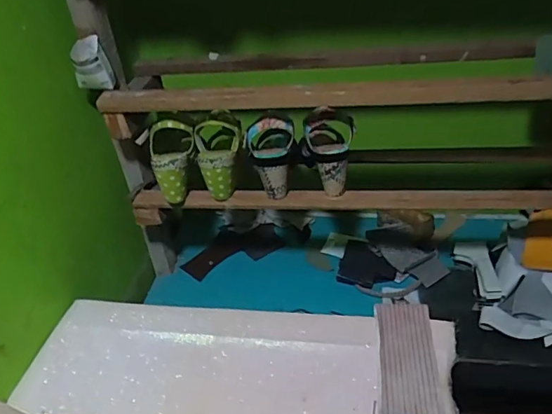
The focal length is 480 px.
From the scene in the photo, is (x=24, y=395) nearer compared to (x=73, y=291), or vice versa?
(x=24, y=395)

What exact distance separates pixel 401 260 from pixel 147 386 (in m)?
0.58

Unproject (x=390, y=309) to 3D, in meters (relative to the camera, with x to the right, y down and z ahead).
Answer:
(0.177, 0.159, 0.742)

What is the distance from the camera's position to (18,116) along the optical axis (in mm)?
715

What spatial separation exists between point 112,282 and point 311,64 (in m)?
0.57

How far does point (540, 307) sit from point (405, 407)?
0.42 metres

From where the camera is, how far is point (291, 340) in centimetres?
72.7

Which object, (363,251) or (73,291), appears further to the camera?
(363,251)

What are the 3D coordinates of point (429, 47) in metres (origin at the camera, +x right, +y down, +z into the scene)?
(0.261, -0.271, 0.815)

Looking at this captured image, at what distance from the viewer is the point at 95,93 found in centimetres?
83.5

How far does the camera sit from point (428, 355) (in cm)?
67.1

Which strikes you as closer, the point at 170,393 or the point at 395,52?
the point at 170,393

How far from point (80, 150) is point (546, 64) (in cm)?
79.6

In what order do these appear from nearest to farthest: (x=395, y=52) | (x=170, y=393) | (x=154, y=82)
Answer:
1. (x=170, y=393)
2. (x=395, y=52)
3. (x=154, y=82)

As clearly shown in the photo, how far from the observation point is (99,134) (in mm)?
877

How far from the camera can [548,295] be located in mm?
891

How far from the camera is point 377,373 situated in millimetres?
661

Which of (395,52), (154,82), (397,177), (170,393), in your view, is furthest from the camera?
(397,177)

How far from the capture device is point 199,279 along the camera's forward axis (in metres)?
1.06

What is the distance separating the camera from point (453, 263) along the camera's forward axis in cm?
100.8

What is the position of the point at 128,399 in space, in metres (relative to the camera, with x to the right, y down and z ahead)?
(-0.207, 0.270, 0.675)

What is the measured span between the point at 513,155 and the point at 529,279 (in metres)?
0.24

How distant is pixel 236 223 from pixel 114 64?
0.50 m
